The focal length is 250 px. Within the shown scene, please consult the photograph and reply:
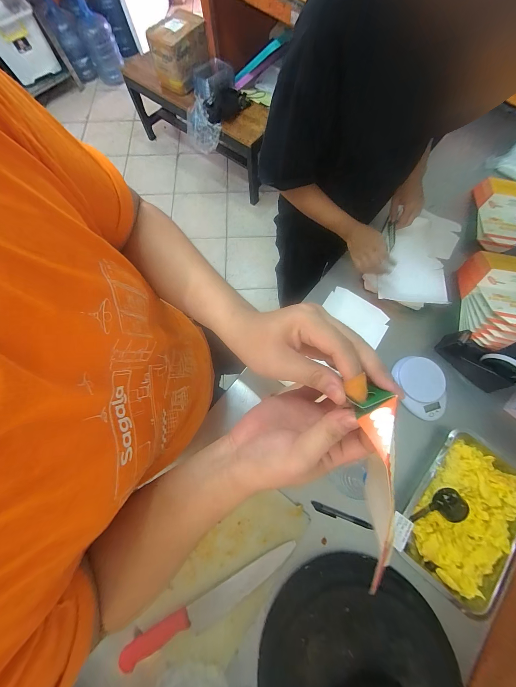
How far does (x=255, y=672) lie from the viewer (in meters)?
0.534

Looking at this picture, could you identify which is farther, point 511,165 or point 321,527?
point 511,165

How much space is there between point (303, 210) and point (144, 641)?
3.143 ft

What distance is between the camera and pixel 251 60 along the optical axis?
145.6 centimetres

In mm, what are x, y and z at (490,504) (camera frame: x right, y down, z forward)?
(502, 338, 572)

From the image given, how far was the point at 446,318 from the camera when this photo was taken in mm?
675

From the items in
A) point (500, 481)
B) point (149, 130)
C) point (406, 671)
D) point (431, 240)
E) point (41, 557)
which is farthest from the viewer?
point (149, 130)

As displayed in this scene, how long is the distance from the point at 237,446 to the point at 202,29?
2.140 m

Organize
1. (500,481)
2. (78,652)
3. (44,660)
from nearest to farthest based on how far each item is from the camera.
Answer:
(44,660)
(78,652)
(500,481)

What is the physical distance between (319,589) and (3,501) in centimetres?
59.6

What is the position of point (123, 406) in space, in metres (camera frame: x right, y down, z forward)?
(-0.140, 0.063, 0.272)

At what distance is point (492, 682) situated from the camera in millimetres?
528

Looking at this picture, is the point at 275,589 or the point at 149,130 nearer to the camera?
the point at 275,589

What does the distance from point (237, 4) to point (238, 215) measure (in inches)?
42.52

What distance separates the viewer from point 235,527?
573 mm

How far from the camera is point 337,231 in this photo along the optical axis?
2.045 feet

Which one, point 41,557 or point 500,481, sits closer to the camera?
point 41,557

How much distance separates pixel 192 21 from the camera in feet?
4.191

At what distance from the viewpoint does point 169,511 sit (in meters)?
0.277

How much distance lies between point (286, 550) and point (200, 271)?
58.6 centimetres

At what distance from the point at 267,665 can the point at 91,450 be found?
2.031 ft

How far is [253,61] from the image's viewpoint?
4.783ft

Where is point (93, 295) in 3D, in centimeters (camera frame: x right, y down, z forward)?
(-13.8, -4.3, 21.0)
